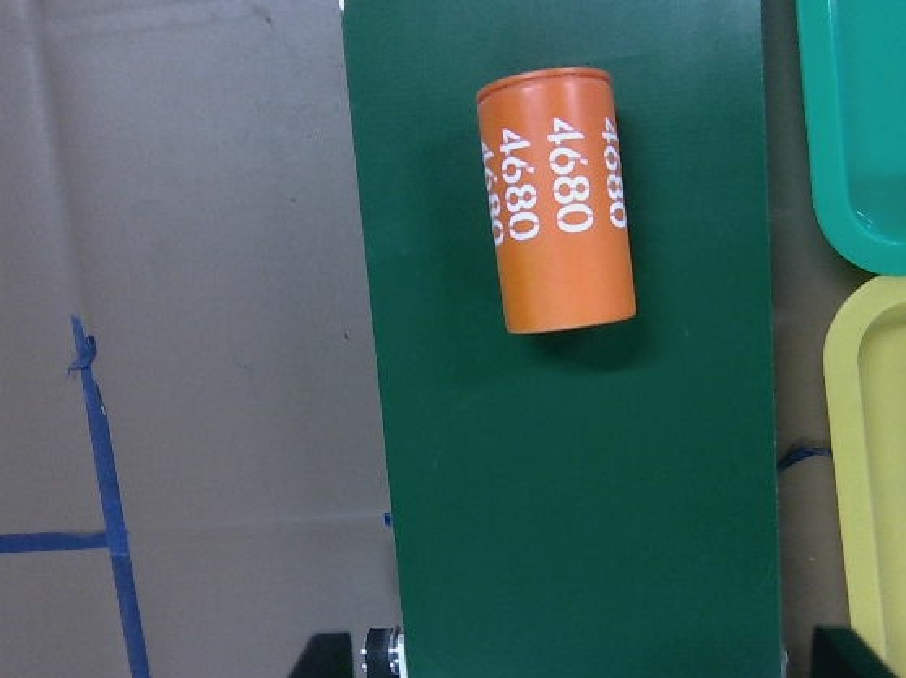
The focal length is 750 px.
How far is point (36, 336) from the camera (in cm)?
36.6
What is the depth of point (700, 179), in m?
0.269
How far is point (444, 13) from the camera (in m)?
0.265
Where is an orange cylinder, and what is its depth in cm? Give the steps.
Pixel: (554, 180)
Edge pixels: (541, 69), (570, 327)
Apparent span = √((570 − 541)² + (327 − 69)²) = 260 px
True span ≈ 7.9 cm
Distance from the camera = focal length × true span / apparent span = 750 × 7.9 / 260 = 22.8 cm
